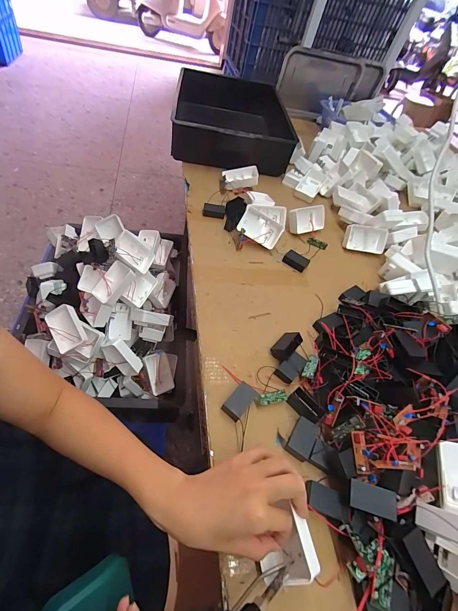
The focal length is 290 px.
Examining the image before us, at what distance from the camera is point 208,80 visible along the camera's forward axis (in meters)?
1.028

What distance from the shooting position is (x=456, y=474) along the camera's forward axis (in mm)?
378

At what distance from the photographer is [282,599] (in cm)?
31.1

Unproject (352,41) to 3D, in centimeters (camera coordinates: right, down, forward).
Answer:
(51.6, -113.2, 130.6)

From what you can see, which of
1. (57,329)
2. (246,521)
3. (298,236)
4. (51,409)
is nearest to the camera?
(246,521)

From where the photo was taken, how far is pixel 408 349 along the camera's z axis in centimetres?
46.8

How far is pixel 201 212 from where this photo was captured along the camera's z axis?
0.679 metres

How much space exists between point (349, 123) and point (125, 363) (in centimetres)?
98.5

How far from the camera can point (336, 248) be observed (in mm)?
711

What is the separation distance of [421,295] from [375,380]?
214 millimetres

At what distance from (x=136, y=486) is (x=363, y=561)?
24.2 centimetres

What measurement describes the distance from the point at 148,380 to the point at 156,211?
4.855 feet

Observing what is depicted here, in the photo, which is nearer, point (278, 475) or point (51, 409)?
point (278, 475)

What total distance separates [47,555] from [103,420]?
187 millimetres

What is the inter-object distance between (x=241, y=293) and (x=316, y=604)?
41.5 cm

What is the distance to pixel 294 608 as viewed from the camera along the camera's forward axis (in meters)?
0.309

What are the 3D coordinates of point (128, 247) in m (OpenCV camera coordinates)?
(-0.225, -0.129, 0.628)

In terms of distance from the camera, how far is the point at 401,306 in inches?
20.70

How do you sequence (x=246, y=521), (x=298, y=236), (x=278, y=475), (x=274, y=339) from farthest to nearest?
1. (x=298, y=236)
2. (x=274, y=339)
3. (x=278, y=475)
4. (x=246, y=521)

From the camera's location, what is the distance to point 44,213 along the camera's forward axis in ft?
5.322

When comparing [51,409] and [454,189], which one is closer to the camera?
[51,409]

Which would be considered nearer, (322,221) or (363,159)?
(322,221)

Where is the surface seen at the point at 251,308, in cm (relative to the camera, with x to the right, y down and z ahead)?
(3.7, 0.5, 53.9)
